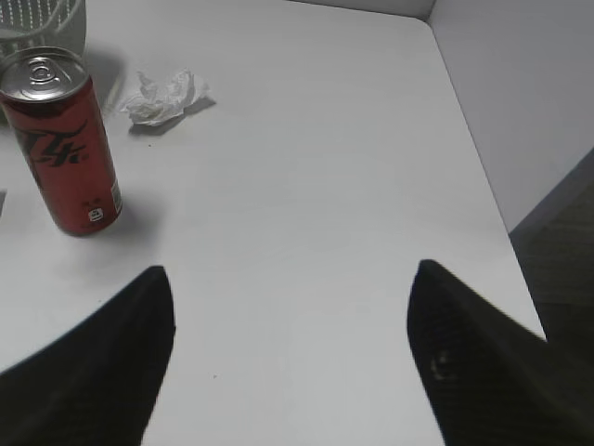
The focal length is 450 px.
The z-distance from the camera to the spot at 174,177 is 41.9 cm.
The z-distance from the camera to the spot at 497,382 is 7.9 cm.
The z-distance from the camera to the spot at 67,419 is 6.3 cm.
